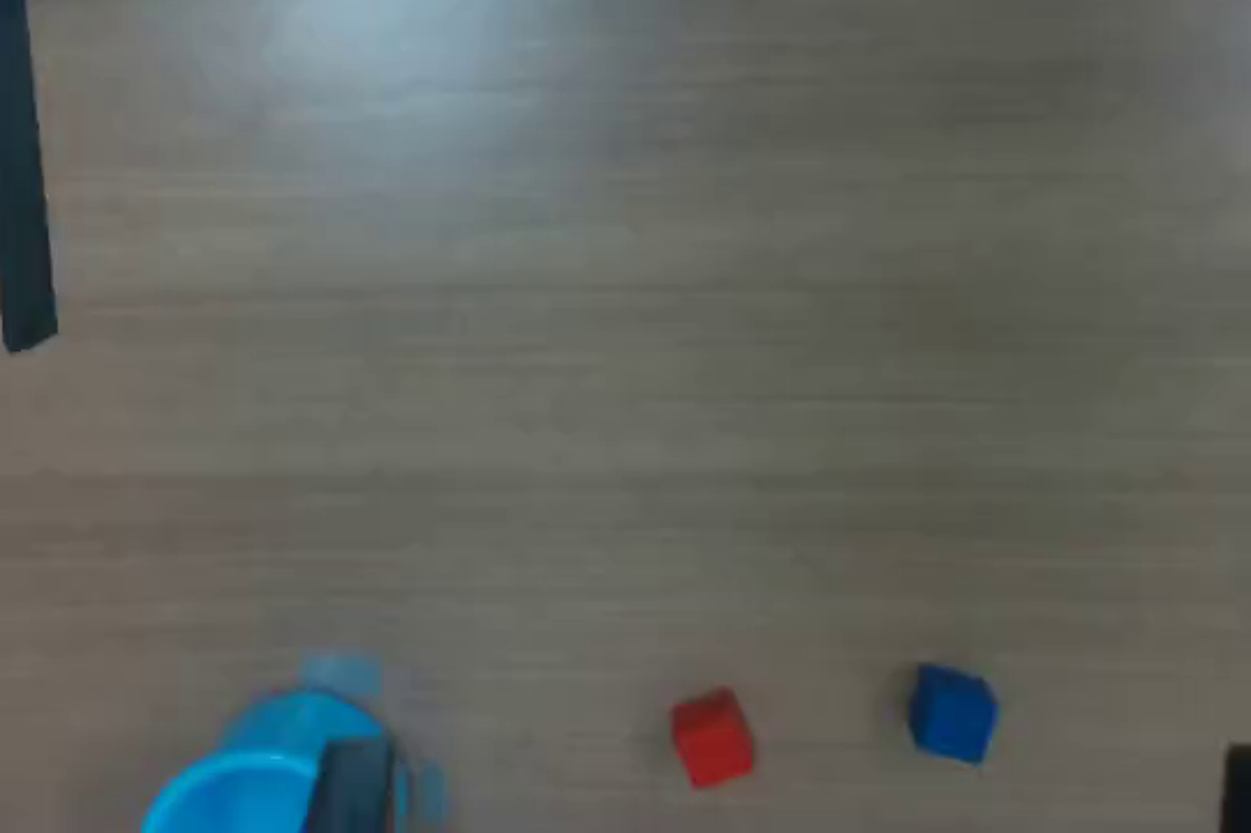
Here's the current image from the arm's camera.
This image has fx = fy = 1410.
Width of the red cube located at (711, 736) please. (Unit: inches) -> I'd put it at 1.2 inches.
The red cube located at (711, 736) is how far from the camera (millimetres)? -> Around 559 millimetres.
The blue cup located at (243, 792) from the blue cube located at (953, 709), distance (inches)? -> roughly 11.5 inches
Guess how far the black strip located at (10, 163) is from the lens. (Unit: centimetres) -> Roughly 57.7 centimetres.
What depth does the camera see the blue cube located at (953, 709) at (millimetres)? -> Looks like 548 millimetres.
